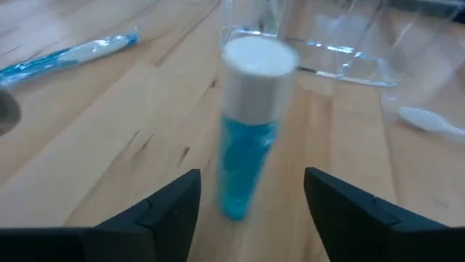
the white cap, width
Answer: 21 millimetres.
